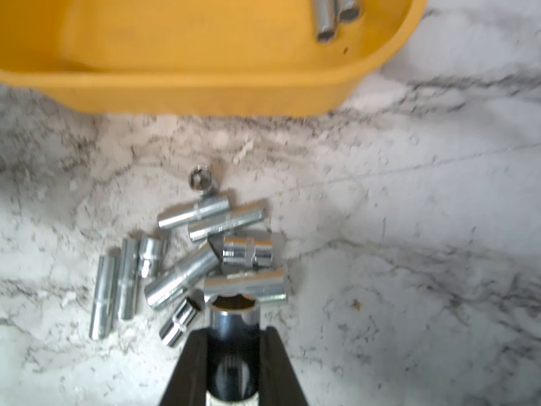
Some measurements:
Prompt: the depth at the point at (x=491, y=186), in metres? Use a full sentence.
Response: The point at (x=491, y=186) has a depth from the camera of 0.188 metres.

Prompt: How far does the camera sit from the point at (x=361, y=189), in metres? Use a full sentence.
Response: In this image, the depth of the point at (x=361, y=189) is roughly 0.187 metres.

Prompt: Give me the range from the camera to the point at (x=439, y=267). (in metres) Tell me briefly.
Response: The scene depth at the point at (x=439, y=267) is 0.182 metres.

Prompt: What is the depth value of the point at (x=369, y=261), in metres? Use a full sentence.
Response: Relative to the camera, the point at (x=369, y=261) sits at a depth of 0.182 metres.

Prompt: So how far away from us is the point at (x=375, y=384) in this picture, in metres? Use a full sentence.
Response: The point at (x=375, y=384) has a depth from the camera of 0.173 metres.

